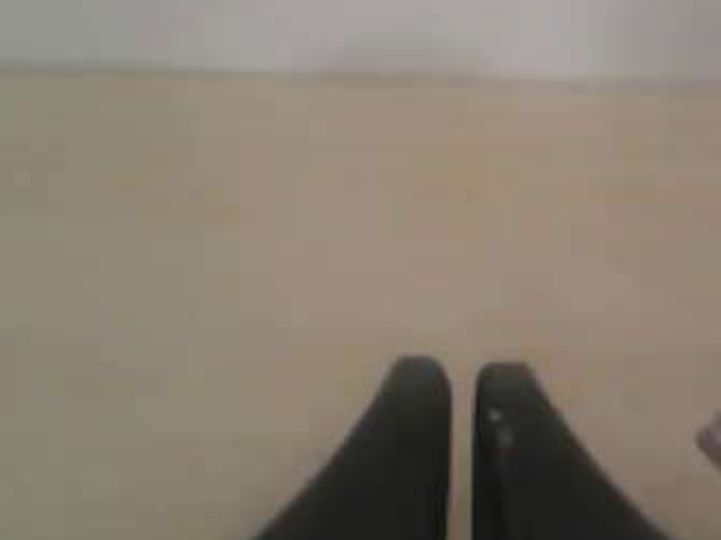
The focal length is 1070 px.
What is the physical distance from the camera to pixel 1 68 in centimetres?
63.0

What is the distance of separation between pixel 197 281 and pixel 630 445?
226 mm

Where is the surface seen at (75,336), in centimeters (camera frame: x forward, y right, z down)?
(52.7, -13.2, 3.0)

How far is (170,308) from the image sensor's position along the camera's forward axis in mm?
538

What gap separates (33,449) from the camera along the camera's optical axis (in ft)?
1.606

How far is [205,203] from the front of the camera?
1.912 ft

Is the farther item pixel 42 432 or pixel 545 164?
pixel 545 164

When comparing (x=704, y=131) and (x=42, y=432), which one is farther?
(x=704, y=131)

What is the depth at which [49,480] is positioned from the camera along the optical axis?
48.0cm

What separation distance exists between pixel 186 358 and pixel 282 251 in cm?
7.8

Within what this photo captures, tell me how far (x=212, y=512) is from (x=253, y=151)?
0.715 feet

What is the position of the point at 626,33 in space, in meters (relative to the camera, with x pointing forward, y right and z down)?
(0.590, 0.150, -0.134)

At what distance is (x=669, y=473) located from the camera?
0.483 m

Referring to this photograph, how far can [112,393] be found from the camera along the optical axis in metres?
0.508

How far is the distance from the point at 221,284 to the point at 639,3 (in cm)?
27.2

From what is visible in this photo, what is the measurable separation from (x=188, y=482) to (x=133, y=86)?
0.860ft

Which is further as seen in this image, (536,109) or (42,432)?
(536,109)

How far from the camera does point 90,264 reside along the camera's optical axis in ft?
1.823

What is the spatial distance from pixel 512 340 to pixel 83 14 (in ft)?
0.931

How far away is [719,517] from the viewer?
47.0 cm

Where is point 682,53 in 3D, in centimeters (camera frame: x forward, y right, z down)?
(60.2, 18.7, -12.6)
